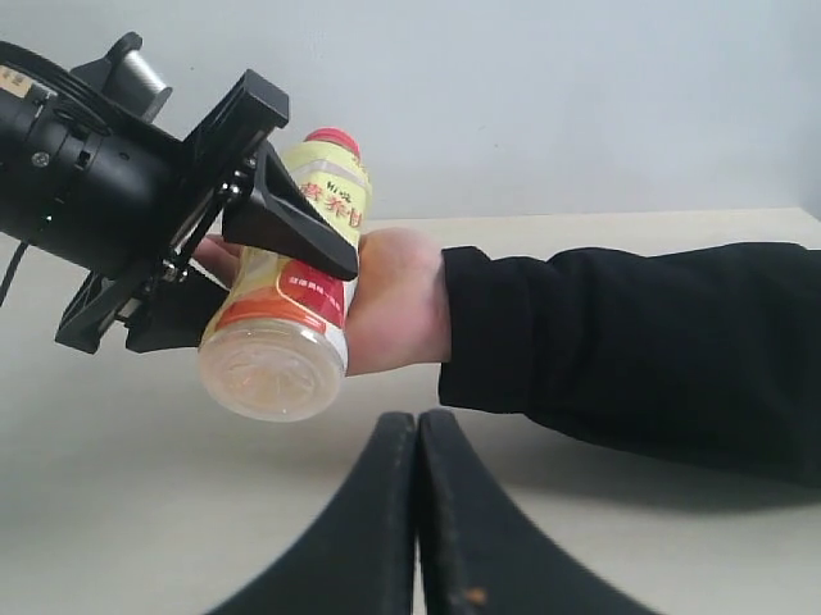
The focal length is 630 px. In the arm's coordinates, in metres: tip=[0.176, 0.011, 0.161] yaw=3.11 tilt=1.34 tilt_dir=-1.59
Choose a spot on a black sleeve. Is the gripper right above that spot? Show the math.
Black sleeve: pixel (616, 347)
Spot straight below the gripper: below the image
Offset right in the image ≈ 0.102 m
Offset up in the image ≈ 0.163 m
Image right, in the arm's axes = (cos(yaw), sin(yaw)) = (cos(3.11), sin(3.11)) = (-1.000, 0.032)
Image up, in the arm's axes = (-sin(yaw), cos(yaw)) = (-0.032, -1.000)
Move = offset right · image right + offset up · image up = 0.102 · (-1.000, 0.032) + 0.163 · (-0.032, -1.000) = (-0.107, -0.160) m
New position = tip + move = (0.176, 0.011) + (-0.107, -0.160) = (0.069, -0.149) m
Length of the move = √((-0.107)² + (-0.160)²) = 0.192 m
Lined up (within 0.02 m)? 0.192 ≥ 0.02, so no
